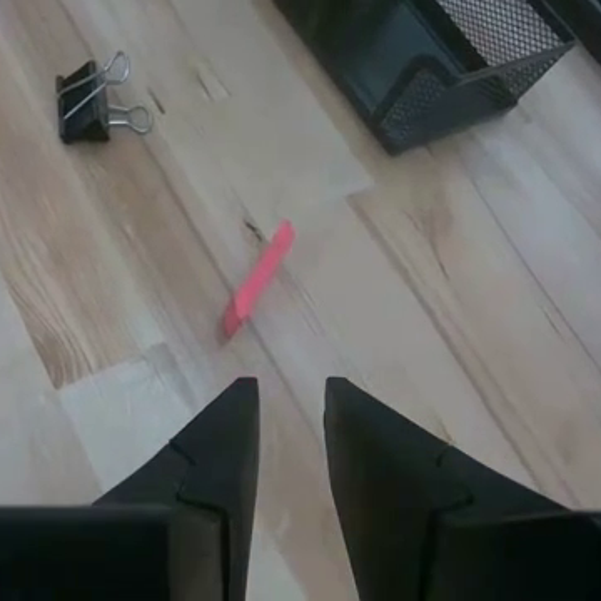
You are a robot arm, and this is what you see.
[request] how far is the binder clip in front of gripper along the direction its pointing
Give it in inches.
[reply] 5.7
[request] how far is the organizer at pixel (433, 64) in front of gripper along the direction its pointing
Give it in inches.
[reply] 6.5
[request] Test item: indicate whether the binder clip is located left or right of the gripper.
[reply] left
[request] To line the hand up with the organizer, how far left or right, and how far up or down (inches)? Positive means right and down.
[reply] [2.9, -2.8]
[request] Camera frame question: should the TCP go up or down to point at the binder clip?
[reply] up
